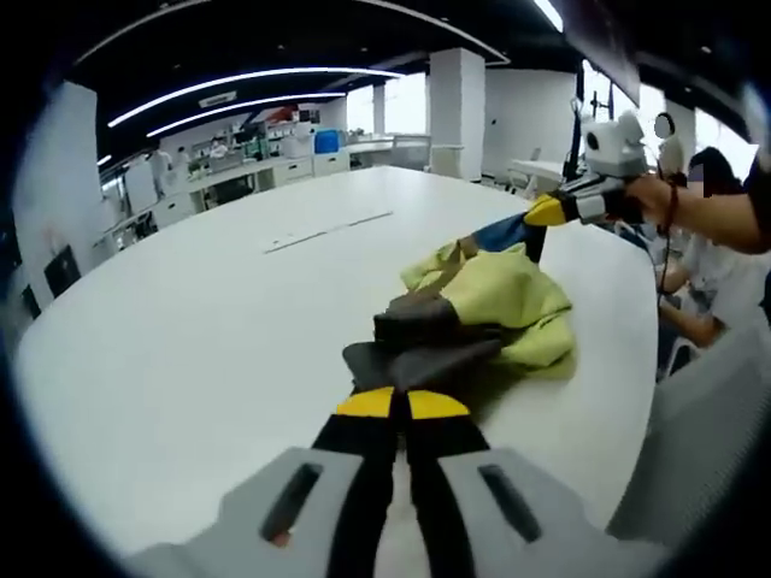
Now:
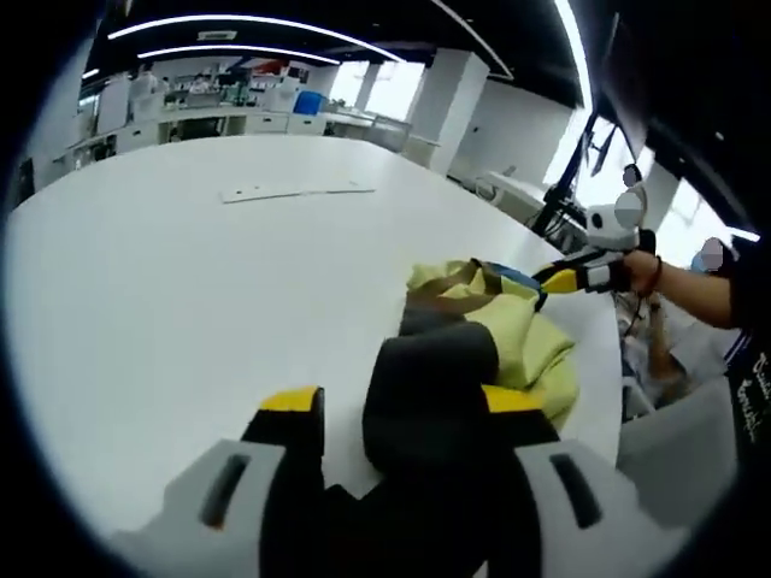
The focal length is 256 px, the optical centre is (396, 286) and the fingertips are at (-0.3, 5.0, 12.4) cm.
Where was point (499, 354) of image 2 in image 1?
[460, 314]
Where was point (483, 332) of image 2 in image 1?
[445, 302]
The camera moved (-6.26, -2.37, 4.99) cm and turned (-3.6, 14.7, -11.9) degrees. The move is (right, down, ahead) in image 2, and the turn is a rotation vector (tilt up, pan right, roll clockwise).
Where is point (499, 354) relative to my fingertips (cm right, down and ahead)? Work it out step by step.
In image 1: (460, 314)
Lens distortion: small
Corrected for the turn = (460, 314) rotated by (3.6, -14.7, 11.9) degrees = (388, 303)
Shift in x = 388 - 499 = -111 px
Pixels from centre = 388 - 396 = -8 px
Depth = (focal length * move right - pixels from centre * move ahead) / shift = (256 * (-6.26) - (-8) * 4.99) / (-111) = (-1602.56 - (-39.92)) / (-111) = -1562.64 / (-111) = 14.1 cm
Right of the camera ≈ 6.2 cm
Down from the camera ≈ 4.1 cm
From the fingertips = (right, down, depth) - fingertips = (6.2, 4.1, 14.1) - (-0.3, 5.0, 12.4) = (6.5, -0.9, 1.7) cm
Is that point where the fingertips would close? no
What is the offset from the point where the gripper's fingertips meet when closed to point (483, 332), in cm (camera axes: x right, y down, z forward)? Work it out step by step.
In image 1: (445, 302)
Lens distortion: small
Corrected for the turn = (445, 302) rotated by (3.6, -14.7, 11.9) degrees = (377, 289)
Shift in x = 377 - 483 = -106 px
Pixels from centre = 377 - 396 = -19 px
Depth = (focal length * move right - pixels from centre * move ahead) / shift = (256 * (-6.26) - (-19) * 4.99) / (-106) = (-1602.56 - (-94.81)) / (-106) = -1507.75 / (-106) = 14.2 cm
Right of the camera ≈ 5.1 cm
Down from the camera ≈ 2.7 cm
From the fingertips = (right, down, depth) - fingertips = (5.1, 2.7, 14.2) - (-0.3, 5.0, 12.4) = (5.4, -2.3, 1.8) cm
Is that point where the fingertips would close? no
